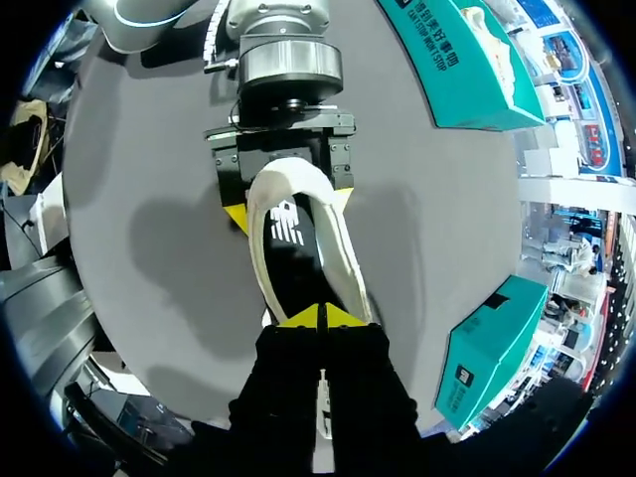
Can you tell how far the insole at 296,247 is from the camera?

19.6 cm.

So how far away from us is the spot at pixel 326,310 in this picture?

10.6 cm.

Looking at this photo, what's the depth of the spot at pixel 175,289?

20.4 cm.

